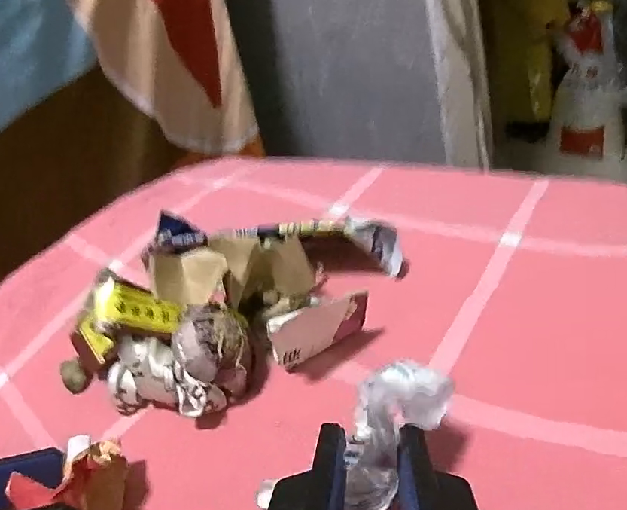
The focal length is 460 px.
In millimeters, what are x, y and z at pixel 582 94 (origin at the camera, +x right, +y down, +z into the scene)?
(788, -514, 1170)

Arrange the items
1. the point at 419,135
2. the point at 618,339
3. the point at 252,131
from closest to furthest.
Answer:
the point at 618,339
the point at 252,131
the point at 419,135

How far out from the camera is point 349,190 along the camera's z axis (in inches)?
11.64

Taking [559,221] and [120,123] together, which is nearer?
[559,221]

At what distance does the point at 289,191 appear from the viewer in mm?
310

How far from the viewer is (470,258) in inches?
8.39

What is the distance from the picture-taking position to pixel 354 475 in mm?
112

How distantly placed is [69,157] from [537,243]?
38.2 cm

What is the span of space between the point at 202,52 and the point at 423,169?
1.051 feet

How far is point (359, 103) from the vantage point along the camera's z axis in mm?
629

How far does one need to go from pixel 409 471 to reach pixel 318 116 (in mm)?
638

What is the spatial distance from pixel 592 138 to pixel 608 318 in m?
1.359

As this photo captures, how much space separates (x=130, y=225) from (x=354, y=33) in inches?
16.32

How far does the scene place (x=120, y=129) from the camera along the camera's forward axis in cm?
41.5

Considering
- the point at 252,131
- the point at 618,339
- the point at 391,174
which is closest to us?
the point at 618,339

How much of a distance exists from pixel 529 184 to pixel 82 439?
26.4cm

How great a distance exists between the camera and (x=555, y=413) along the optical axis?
0.128m

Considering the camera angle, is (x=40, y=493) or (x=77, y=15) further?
(x=77, y=15)

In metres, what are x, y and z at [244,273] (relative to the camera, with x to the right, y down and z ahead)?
(-0.028, 0.007, 0.187)

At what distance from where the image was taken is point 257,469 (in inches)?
5.70

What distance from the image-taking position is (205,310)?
0.172 m

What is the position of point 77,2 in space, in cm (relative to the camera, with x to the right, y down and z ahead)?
(-22.1, -23.8, 34.1)

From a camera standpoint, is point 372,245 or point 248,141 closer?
point 372,245
